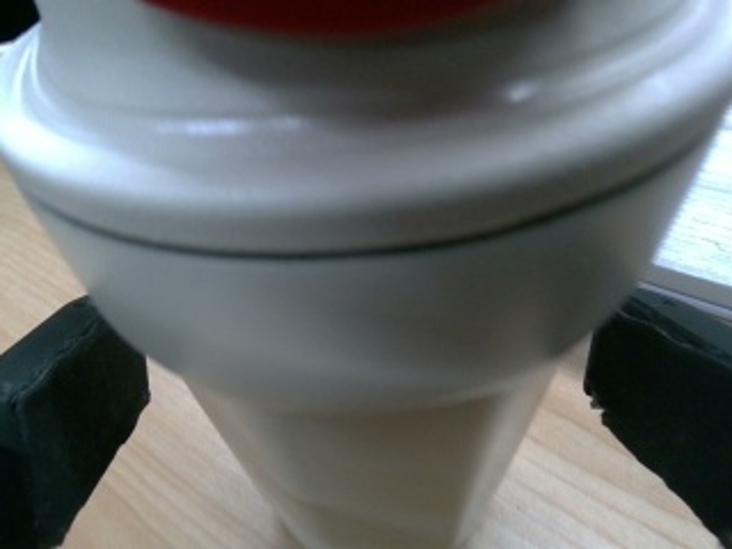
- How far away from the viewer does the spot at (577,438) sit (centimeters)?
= 17.4
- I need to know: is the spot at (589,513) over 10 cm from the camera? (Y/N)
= Y
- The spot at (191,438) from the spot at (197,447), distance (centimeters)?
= 0.5
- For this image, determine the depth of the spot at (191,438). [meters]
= 0.182
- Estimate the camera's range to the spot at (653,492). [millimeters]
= 161
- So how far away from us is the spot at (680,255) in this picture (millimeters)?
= 204
